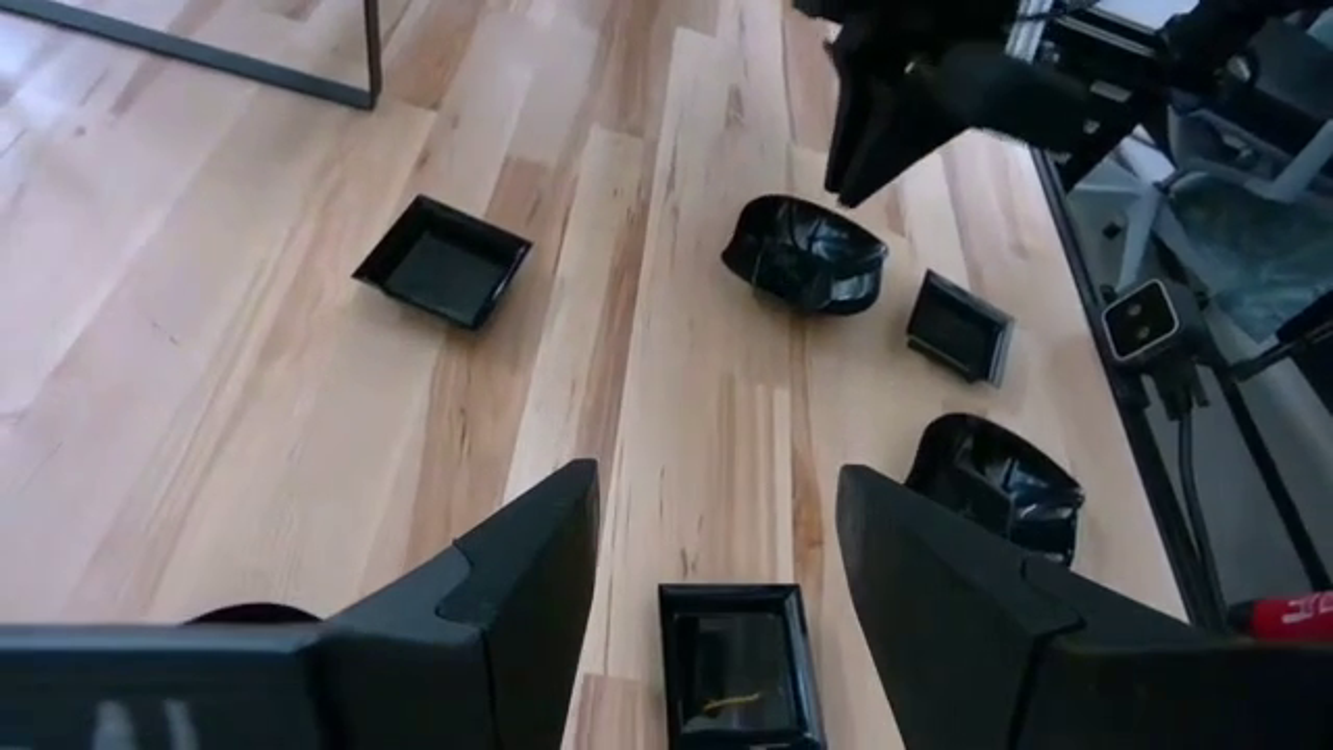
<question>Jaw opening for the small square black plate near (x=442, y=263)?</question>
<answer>~5.9 centimeters.</answer>
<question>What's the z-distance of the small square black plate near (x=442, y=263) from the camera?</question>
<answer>~33.0 centimeters.</answer>
